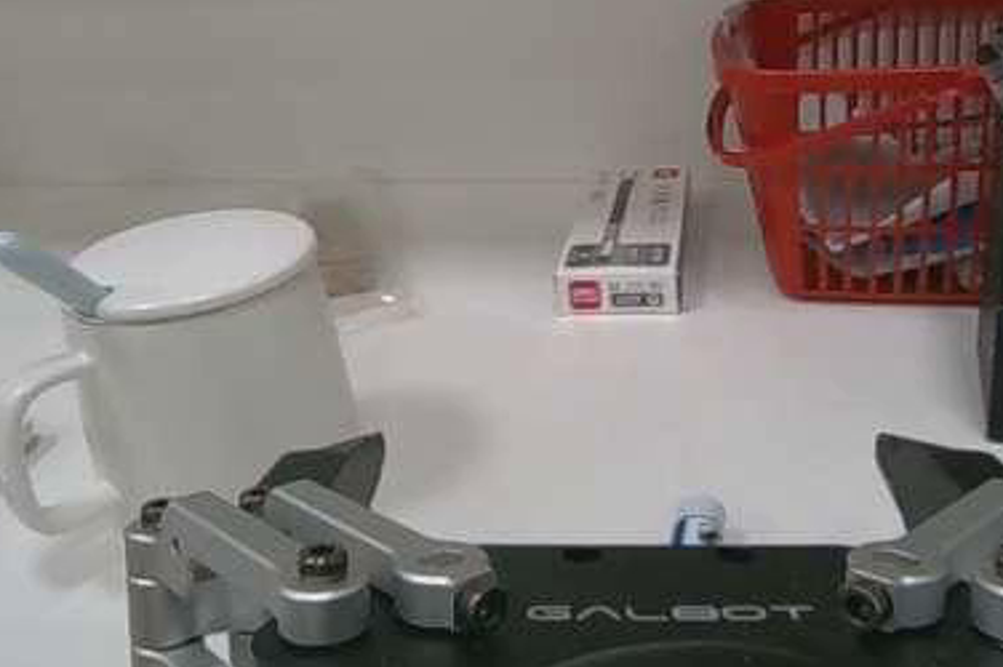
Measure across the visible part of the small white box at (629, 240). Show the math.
Physical size ≈ 5.7 cm
Edge pixels: (566, 240), (681, 240)
Size in pixels = 681 − 566 = 115 px
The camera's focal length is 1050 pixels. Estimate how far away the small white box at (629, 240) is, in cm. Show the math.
Depth = focal length × physical size ÷ size in pixels = 1050 × 5.7 ÷ 115 = 52.0 cm
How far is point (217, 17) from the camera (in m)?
0.68
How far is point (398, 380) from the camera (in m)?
0.45
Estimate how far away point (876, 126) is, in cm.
42.0
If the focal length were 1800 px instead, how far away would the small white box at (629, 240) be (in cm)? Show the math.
Depth = focal length × physical size ÷ size in pixels = 1800 × 5.7 ÷ 115 = 89.2 cm
